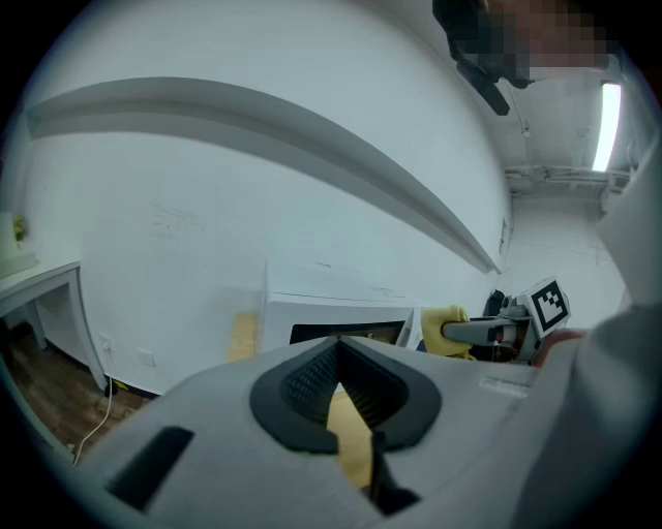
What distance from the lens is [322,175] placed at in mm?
607

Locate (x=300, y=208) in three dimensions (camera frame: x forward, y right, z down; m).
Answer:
(0.599, -0.134, -0.218)

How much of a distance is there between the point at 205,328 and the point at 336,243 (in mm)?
680

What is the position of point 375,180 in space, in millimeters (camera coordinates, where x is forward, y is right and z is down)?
(714, 211, -412)

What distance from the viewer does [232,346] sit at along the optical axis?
369mm

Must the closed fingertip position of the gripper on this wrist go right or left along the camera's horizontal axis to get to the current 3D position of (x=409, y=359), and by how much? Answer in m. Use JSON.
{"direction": "right", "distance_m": 0.033}

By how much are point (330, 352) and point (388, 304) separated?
0.840 ft

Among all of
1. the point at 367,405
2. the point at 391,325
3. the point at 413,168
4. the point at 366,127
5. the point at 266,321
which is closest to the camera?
the point at 367,405

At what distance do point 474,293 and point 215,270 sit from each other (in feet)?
8.858

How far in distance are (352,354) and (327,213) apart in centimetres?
62.2

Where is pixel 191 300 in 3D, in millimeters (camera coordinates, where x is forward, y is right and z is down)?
(477, -555, 149)

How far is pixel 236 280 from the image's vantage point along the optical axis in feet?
1.783

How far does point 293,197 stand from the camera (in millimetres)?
580

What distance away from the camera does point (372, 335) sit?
0.307 metres

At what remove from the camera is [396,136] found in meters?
0.530

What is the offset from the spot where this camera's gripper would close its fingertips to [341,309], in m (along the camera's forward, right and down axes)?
(0.142, 0.005, 0.025)

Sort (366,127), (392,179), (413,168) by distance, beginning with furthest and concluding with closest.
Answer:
(392,179) > (413,168) > (366,127)

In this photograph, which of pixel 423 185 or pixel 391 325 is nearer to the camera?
pixel 391 325

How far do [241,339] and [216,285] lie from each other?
0.804 feet

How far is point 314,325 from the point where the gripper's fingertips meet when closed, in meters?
0.143

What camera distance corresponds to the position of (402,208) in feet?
2.718

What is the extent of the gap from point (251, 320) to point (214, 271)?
234 mm

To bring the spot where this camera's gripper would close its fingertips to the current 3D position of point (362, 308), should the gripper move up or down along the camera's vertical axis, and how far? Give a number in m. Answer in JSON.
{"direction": "down", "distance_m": 0.030}

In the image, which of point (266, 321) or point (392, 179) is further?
point (392, 179)

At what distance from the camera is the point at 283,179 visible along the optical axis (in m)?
0.550

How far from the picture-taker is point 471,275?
1504mm

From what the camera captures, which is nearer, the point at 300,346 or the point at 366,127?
the point at 300,346
